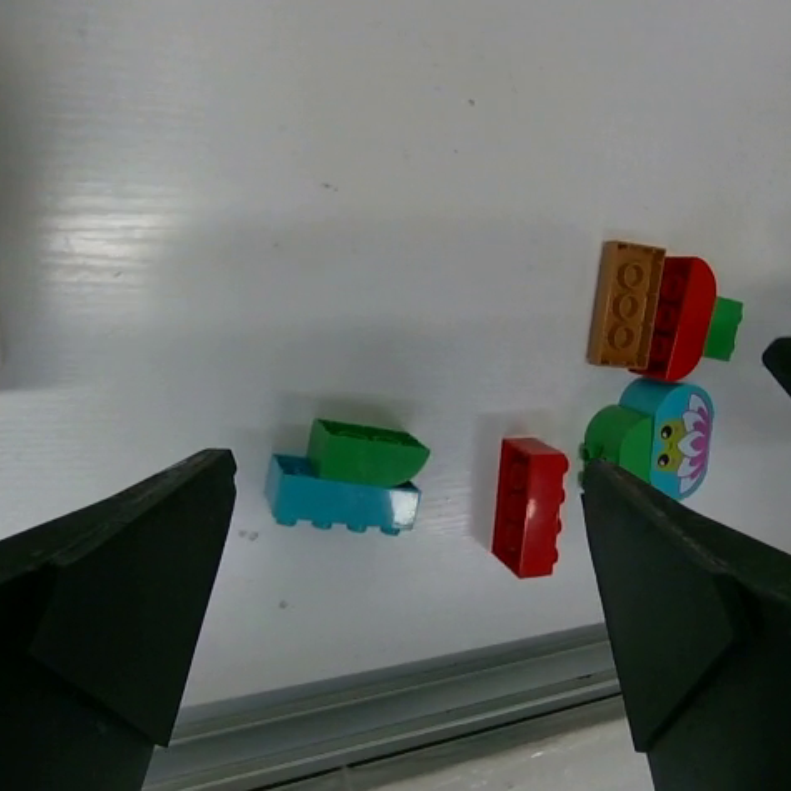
If the green brick at (355, 453) and the orange-brown brick at (628, 275) swapped places, which one would move rightward in the picture, the green brick at (355, 453) or the orange-brown brick at (628, 275)? -> the green brick
If the screen darkens row by row starting at the top, which of the green brick at (355, 453) or the orange-brown brick at (628, 275) goes dark first? -> the orange-brown brick
Which of the green brick at (355, 453) or the orange-brown brick at (628, 275) leaves more empty space between itself and the top of the image? -> the green brick
If a sideways scanning beam hits the green brick at (355, 453) after the orange-brown brick at (628, 275), is it travelling toward the right or left? -> left
